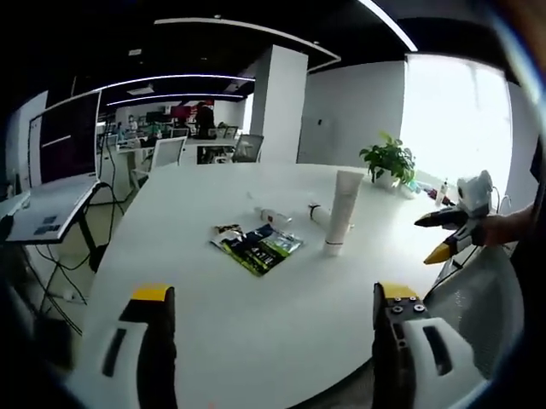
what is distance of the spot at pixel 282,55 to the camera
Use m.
2.351 m
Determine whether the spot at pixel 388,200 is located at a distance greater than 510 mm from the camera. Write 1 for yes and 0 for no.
1
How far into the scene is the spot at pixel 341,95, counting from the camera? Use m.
2.896 m
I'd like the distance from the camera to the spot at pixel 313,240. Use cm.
42.6 cm
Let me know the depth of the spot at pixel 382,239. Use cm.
44.9 cm
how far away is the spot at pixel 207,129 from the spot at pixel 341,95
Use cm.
304.2 cm
